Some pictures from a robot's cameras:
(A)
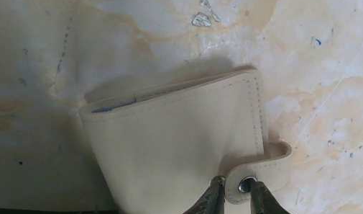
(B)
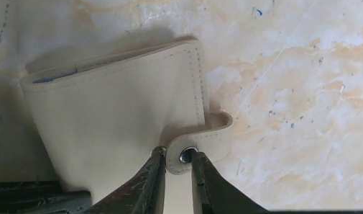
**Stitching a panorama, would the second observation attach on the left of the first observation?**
No

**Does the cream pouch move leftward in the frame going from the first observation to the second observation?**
Yes

